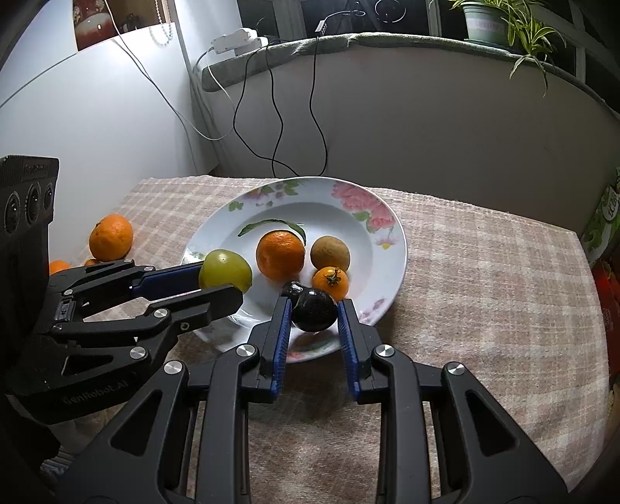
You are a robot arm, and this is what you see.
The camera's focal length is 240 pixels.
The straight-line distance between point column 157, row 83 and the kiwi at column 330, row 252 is 0.63 m.
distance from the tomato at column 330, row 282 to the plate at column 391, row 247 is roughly 0.05 m
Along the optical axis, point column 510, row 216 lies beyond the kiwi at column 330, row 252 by 0.03 m.
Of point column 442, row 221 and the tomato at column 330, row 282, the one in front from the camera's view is the tomato at column 330, row 282.
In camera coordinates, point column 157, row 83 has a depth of 0.40 m.
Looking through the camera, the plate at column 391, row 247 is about 0.16 m away.
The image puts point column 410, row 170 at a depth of 0.49 m.
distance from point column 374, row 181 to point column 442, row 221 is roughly 0.37 m
